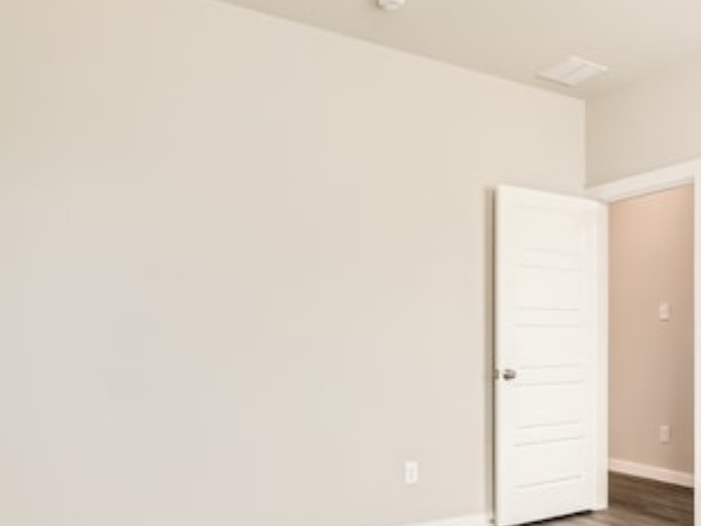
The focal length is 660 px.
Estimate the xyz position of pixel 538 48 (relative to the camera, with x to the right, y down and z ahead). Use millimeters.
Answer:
(1139, -1270, 3910)

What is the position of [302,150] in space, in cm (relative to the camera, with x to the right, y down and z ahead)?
(-22, -60, 381)

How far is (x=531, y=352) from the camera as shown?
415 cm

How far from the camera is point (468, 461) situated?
4.04m

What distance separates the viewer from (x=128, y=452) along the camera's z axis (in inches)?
129

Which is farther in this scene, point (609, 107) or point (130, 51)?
point (609, 107)

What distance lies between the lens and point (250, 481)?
349 centimetres

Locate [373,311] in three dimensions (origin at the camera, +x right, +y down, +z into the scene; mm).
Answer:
(156, 293, 3883)

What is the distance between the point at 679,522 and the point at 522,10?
3261 mm

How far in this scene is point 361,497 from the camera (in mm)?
3723

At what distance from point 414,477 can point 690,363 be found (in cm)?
260

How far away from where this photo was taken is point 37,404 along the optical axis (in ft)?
10.4

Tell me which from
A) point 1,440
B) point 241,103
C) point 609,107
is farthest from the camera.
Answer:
point 609,107

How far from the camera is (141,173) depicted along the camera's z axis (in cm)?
348

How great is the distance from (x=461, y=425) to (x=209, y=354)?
63.0 inches

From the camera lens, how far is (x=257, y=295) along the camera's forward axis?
362 centimetres

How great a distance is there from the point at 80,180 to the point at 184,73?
0.74 metres

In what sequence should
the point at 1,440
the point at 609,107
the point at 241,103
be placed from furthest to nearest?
the point at 609,107 > the point at 241,103 > the point at 1,440

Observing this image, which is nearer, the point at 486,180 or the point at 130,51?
the point at 130,51

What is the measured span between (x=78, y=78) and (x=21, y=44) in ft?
0.77

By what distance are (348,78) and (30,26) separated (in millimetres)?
1496

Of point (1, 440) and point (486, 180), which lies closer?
point (1, 440)

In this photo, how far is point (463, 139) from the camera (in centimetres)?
427
